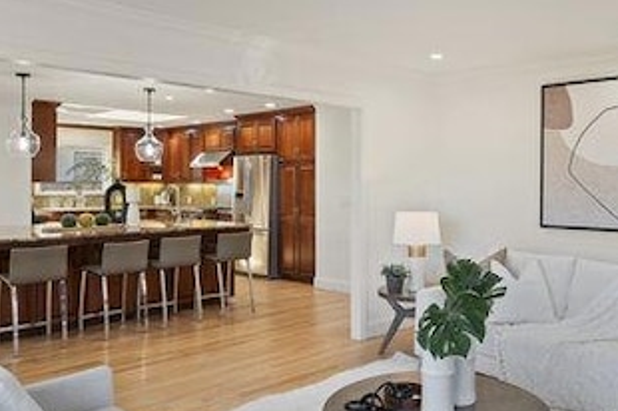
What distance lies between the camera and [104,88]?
719 centimetres

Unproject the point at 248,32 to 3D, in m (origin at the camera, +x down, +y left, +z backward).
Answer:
(-1.22, 0.41, -4.47)

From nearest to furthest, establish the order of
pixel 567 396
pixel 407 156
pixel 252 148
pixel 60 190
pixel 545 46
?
pixel 567 396 < pixel 545 46 < pixel 407 156 < pixel 252 148 < pixel 60 190

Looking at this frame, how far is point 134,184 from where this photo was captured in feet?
38.4

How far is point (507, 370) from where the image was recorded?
397cm

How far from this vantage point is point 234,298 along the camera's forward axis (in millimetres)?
7609

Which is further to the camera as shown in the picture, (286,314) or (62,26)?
(286,314)

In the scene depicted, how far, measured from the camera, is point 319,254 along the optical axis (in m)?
8.28

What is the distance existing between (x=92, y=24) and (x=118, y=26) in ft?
0.52

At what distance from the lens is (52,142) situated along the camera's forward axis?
348 inches

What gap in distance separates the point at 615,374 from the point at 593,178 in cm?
187

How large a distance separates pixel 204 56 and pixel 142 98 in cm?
379

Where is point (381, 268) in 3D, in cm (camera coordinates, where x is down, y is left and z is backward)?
(56, -67, -560)

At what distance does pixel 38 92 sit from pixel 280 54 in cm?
398

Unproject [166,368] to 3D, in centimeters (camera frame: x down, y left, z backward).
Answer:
(121, 103, -489)

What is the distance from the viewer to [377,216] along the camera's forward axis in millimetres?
5599

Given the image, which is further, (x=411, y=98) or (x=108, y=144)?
(x=108, y=144)

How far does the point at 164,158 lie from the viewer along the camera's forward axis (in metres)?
11.4

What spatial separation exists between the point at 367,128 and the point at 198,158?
5.37 metres

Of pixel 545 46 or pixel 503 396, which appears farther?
pixel 545 46

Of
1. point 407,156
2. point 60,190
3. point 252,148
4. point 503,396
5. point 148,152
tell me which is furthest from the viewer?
point 60,190

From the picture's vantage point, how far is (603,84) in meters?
4.64

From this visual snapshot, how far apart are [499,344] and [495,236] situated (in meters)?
1.67
